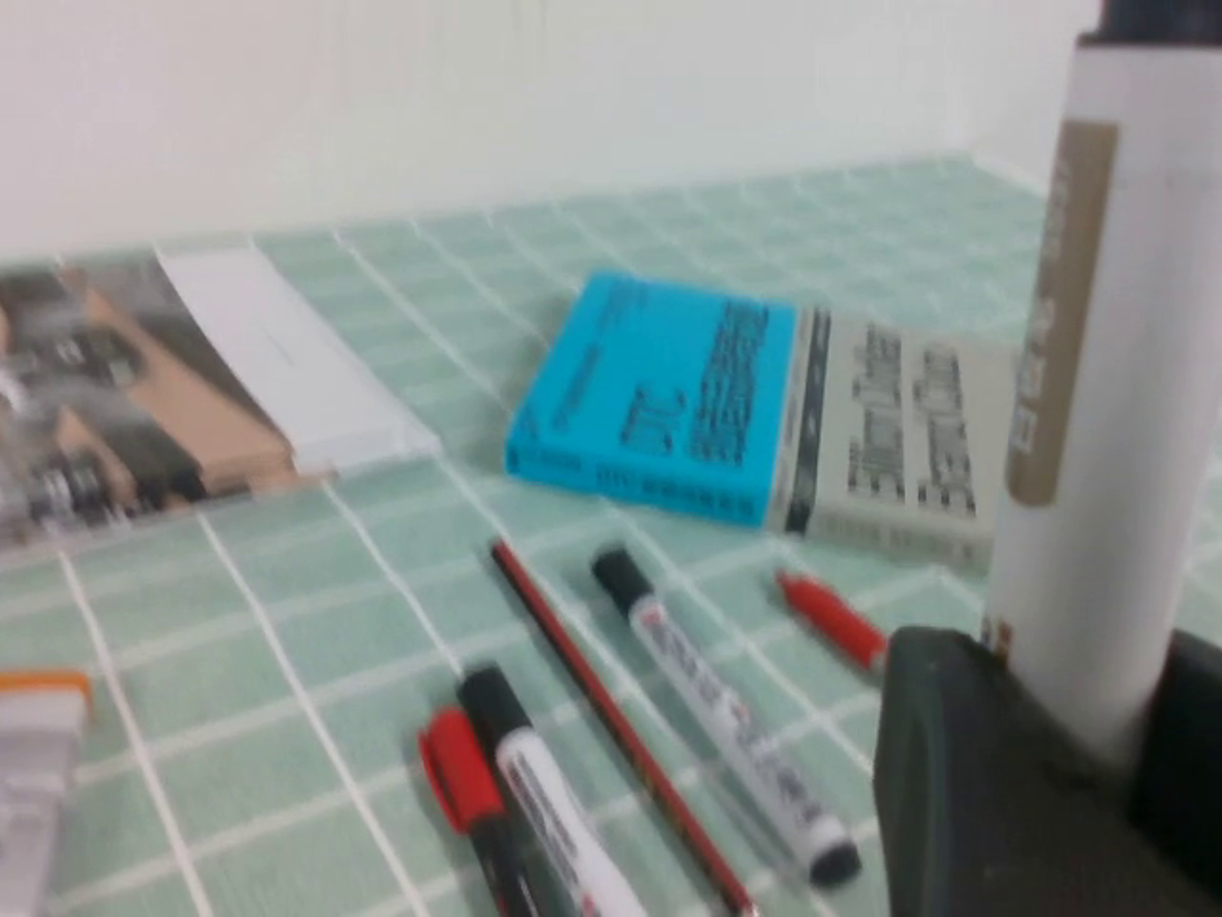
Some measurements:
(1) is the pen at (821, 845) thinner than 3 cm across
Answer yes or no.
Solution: yes
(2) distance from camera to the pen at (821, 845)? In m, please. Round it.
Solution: 0.32
